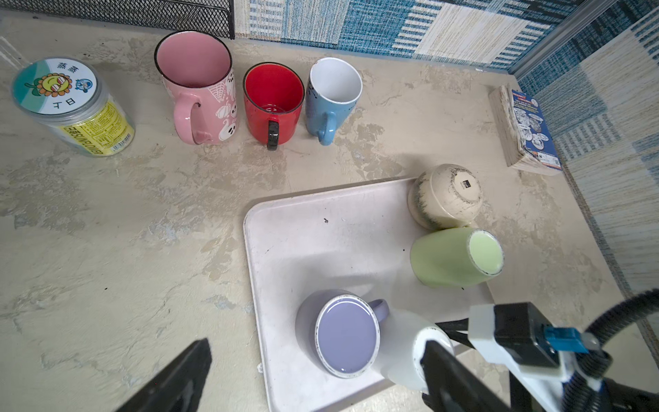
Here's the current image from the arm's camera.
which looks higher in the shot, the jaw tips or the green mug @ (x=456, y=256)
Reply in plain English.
The green mug @ (x=456, y=256) is higher in the shot.
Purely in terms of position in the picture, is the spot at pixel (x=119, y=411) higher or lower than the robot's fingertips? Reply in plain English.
In the picture, the spot at pixel (x=119, y=411) appears lower than the robot's fingertips.
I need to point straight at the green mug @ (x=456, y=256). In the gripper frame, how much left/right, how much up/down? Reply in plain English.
In the gripper's own frame, pointing the fingers straight at the green mug @ (x=456, y=256) calls for a shift of 7.5 inches to the right and 4.5 inches down.
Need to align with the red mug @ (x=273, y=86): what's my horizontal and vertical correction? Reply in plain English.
Translate 2.6 inches to the left and 2.8 inches up.
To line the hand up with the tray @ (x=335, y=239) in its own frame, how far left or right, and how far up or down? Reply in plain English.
The in-plane displacement from the gripper axis to the tray @ (x=335, y=239) amounts to 1.3 inches to the right and 5.1 inches down.
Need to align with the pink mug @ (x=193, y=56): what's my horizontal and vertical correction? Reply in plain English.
Translate 6.4 inches to the left and 4.3 inches up.
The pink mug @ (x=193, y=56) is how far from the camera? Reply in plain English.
Looks like 12.4 inches.
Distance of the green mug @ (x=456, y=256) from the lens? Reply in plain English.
It's roughly 12.1 inches from the lens.
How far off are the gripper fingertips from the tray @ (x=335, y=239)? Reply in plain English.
Estimated at 10.8 inches.
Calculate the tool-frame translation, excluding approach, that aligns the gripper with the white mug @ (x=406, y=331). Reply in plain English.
The sideways and vertical offset from the gripper's axis to the white mug @ (x=406, y=331) is 4.1 inches to the right and 6.0 inches down.
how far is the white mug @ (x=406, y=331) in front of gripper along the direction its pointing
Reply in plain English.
Approx. 4.2 inches.
